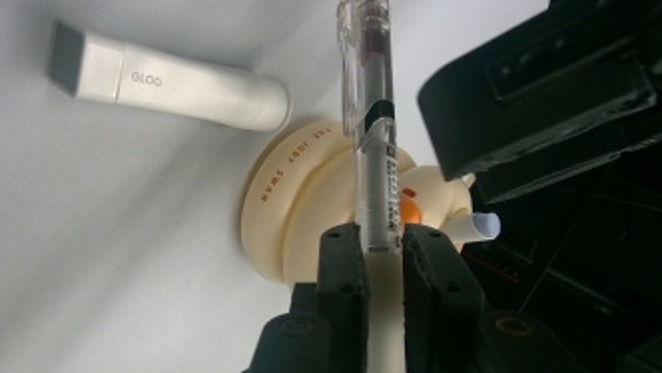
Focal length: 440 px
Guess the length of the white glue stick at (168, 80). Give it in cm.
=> 8.9 cm
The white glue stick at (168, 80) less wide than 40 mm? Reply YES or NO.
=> YES
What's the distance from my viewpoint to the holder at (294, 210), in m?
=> 0.212 m
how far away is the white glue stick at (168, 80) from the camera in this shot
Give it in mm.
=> 146 mm
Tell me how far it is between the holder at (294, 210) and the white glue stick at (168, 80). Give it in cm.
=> 8.5 cm
